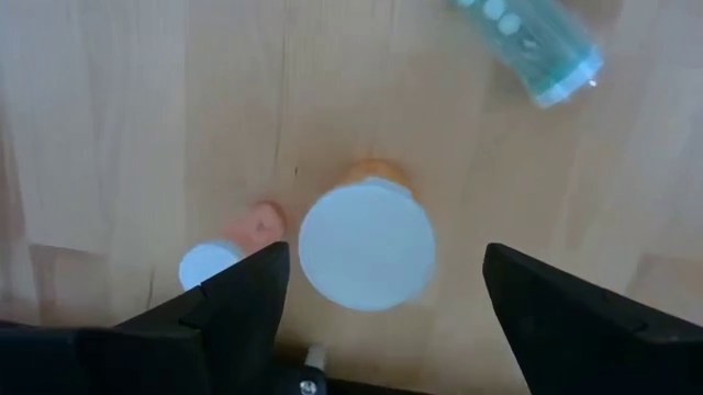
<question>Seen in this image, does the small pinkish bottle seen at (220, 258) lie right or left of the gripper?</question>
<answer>left</answer>
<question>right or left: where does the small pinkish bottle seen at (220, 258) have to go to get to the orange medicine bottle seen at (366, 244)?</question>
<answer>right</answer>
